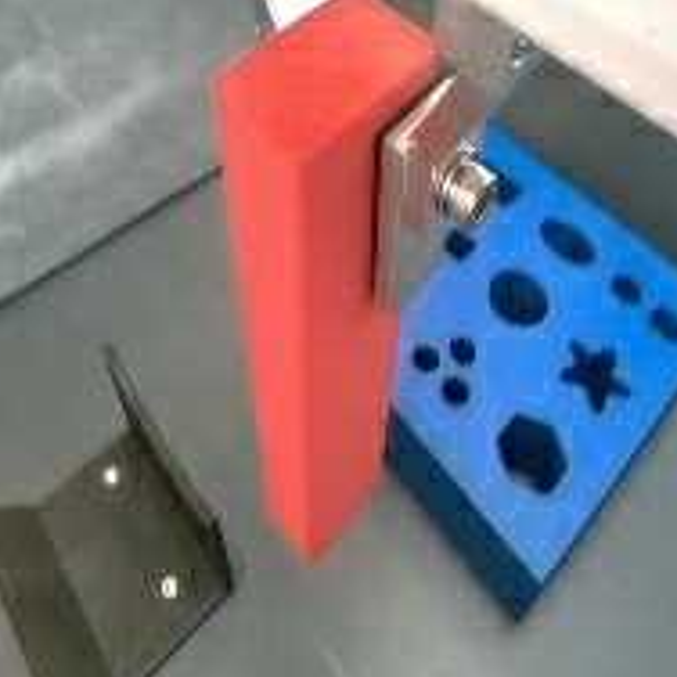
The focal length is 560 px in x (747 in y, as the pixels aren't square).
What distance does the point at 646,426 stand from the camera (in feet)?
1.16

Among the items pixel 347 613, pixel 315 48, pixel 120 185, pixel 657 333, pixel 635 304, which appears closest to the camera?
pixel 315 48

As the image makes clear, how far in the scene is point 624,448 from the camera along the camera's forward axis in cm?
34.6

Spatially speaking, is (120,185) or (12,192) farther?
(120,185)

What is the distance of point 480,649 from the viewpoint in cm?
33.5

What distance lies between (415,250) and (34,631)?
28.8 centimetres

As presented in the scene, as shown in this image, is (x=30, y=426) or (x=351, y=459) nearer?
(x=351, y=459)

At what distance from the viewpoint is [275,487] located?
0.638 feet

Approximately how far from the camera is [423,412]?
0.36 m

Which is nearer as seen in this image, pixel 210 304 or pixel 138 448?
pixel 138 448

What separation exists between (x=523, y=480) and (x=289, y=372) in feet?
0.95

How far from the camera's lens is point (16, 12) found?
1.527 ft

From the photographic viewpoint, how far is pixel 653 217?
49.0 cm

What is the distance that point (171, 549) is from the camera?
13.97 inches

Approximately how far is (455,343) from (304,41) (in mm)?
293

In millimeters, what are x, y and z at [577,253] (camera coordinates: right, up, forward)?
(190, 51, 448)

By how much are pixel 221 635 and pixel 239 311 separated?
196 millimetres

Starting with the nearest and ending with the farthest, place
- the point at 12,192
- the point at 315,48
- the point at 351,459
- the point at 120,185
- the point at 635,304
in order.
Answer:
1. the point at 315,48
2. the point at 351,459
3. the point at 635,304
4. the point at 12,192
5. the point at 120,185

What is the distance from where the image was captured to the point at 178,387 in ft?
1.39

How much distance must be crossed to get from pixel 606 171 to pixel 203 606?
1.434 ft

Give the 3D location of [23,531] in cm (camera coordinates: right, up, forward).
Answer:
(-19.6, -9.0, 34.4)

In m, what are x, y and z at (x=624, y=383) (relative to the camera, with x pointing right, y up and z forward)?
(0.189, -0.022, 0.370)

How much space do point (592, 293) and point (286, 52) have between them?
35.7 centimetres
